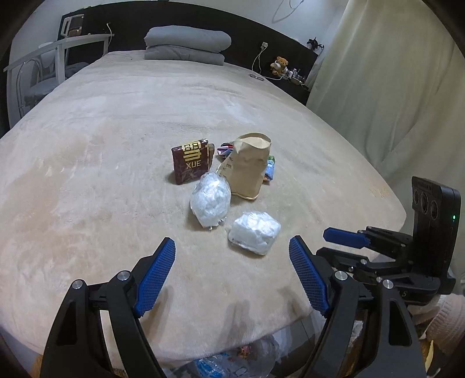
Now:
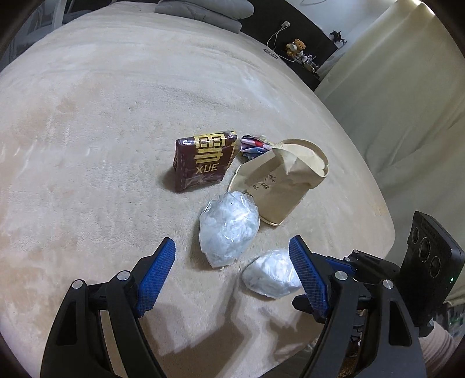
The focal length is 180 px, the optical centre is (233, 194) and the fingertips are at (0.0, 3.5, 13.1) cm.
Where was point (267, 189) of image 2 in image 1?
[231, 168]
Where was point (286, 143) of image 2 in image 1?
[242, 138]
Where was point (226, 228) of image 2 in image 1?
[203, 190]
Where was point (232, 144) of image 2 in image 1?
[206, 146]
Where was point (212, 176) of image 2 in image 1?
[199, 171]
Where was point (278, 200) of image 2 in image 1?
[245, 177]
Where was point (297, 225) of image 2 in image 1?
[273, 200]
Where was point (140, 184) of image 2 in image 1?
[153, 181]
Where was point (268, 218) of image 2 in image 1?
[243, 194]
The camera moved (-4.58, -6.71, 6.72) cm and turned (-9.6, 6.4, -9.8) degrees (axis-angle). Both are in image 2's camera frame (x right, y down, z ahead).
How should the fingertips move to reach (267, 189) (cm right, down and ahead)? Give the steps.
In image 1: (231, 168)
Lens distortion: small
With the camera's turn undone = (231, 168) rotated by (9.6, -6.4, 9.8) degrees = (218, 134)
Shift in y = 134 - 189 = -55 px
Pixels from centre = 134 - 194 = -60 px
Depth = (focal length × move down - pixels from centre × move ahead) / shift = (180 × (-6.71) - (-60) × 6.72) / (-55) = (-1207.8 - (-403.2)) / (-55) = -804.6 / (-55) = 14.6 cm
Right of the camera = (x - centre x) × depth / focal length = (267 - 233) × 14.6 / 180 = 2.8 cm
Down from the camera = (y - centre y) × depth / focal length = (189 - 194) × 14.6 / 180 = -0.4 cm
From the fingertips = (right, down, depth) - fingertips = (2.8, -0.4, 14.6) - (0.0, 3.5, 13.1) = (2.8, -3.9, 1.5) cm
Between the fingers? no
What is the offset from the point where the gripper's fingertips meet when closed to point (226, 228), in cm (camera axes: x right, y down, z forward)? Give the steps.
In image 1: (203, 190)
Lens distortion: small
With the camera's turn undone = (203, 190) rotated by (9.6, -6.4, 9.8) degrees = (185, 152)
Shift in y = 152 - 228 = -76 px
Pixels from centre = 152 - 194 = -42 px
Depth = (focal length × move down - pixels from centre × move ahead) / shift = (180 × (-6.71) - (-42) × 6.72) / (-76) = (-1207.8 - (-282.24)) / (-76) = -925.56 / (-76) = 12.2 cm
Right of the camera = (x - centre x) × depth / focal length = (226 - 233) × 12.2 / 180 = -0.5 cm
Down from the camera = (y - centre y) × depth / focal length = (228 - 194) × 12.2 / 180 = 2.3 cm
From the fingertips = (right, down, depth) - fingertips = (-0.5, 2.3, 12.2) - (0.0, 3.5, 13.1) = (-0.5, -1.2, -0.9) cm
Between the fingers? maybe
